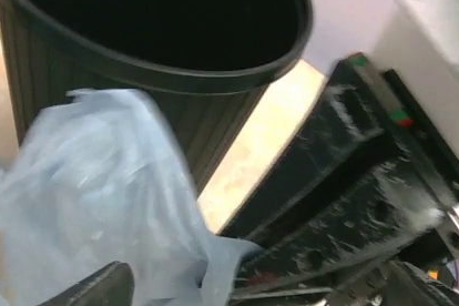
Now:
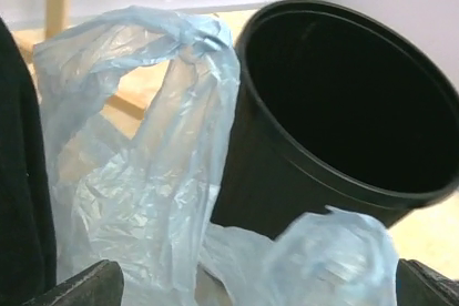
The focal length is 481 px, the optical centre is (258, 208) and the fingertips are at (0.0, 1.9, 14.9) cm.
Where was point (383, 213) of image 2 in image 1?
[231, 101]
